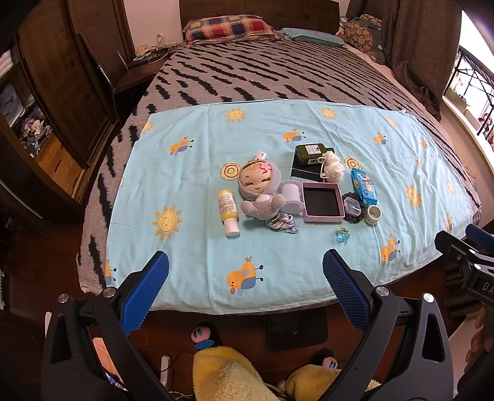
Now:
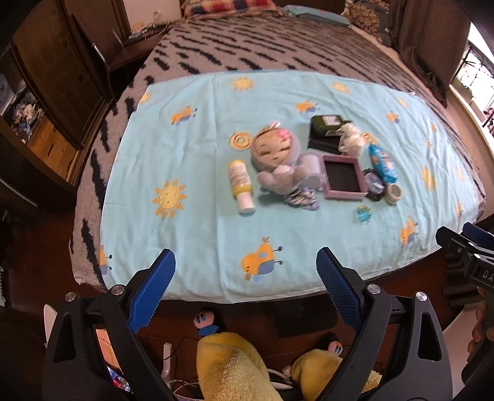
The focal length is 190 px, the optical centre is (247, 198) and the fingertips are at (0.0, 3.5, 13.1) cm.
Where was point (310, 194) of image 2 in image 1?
[289, 219]
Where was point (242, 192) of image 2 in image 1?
[229, 218]
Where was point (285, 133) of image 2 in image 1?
[266, 165]
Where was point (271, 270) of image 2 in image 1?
[253, 286]
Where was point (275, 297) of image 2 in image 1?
[259, 310]
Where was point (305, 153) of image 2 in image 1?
[286, 182]
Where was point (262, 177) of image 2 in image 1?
[245, 205]
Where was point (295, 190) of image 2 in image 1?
[275, 216]
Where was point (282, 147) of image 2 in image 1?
[263, 178]
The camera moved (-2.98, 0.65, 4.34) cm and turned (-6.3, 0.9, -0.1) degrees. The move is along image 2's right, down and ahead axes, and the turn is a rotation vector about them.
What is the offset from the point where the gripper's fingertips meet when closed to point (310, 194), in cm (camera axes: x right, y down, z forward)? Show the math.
Match in image 1: (289, 219)
Lens distortion: too large to triangulate
Depth by eye ≈ 27.9 cm
Right of the camera ≈ 9.6 cm
Down from the camera ≈ -0.7 cm
Offset = (right, down, depth) - fingertips = (9.6, -0.7, 27.9) - (0.0, 3.5, 13.1) = (9.6, -4.2, 14.8) cm
Between the fingers? no
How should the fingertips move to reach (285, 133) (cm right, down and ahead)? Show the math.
Match in image 1: (266, 165)
Lens distortion: too large to triangulate
Depth by eye ≈ 27.8 cm
Right of the camera ≈ 5.8 cm
Down from the camera ≈ -10.1 cm
Offset = (right, down, depth) - fingertips = (5.8, -10.1, 27.8) - (0.0, 3.5, 13.1) = (5.8, -13.6, 14.7) cm
Between the fingers? no
